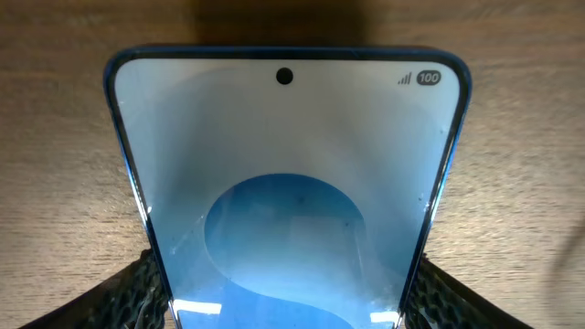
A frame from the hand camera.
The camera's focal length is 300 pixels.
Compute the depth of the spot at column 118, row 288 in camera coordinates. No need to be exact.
69 mm

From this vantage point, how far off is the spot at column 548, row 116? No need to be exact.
92 mm

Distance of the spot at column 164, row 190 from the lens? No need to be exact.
74 mm

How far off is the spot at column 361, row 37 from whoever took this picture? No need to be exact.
81 mm

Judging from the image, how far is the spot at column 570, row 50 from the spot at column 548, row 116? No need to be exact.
19 mm

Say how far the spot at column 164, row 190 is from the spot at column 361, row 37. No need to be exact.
66 mm

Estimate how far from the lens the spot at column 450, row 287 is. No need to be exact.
71 mm

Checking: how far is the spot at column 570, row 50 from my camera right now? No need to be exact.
83 mm

